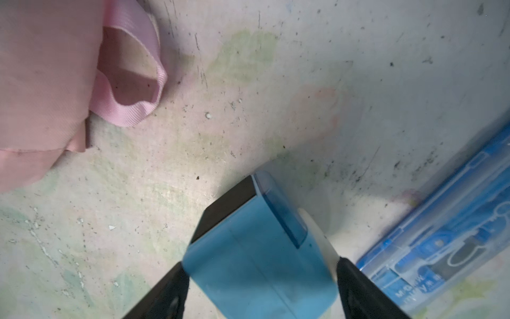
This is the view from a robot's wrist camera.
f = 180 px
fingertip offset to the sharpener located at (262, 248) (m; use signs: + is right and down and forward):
[0.002, -0.019, -0.004]
